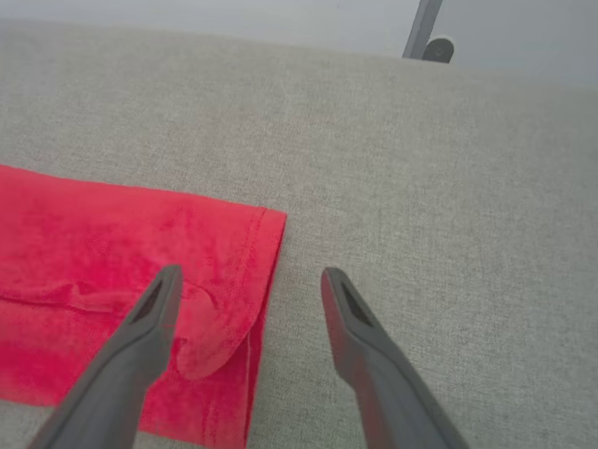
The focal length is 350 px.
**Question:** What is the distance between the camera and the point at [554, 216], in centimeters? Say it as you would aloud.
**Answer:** twenty-five centimetres

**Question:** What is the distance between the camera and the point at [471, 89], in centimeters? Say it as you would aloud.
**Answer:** thirty-two centimetres

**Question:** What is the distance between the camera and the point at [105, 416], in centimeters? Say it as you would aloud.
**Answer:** six centimetres

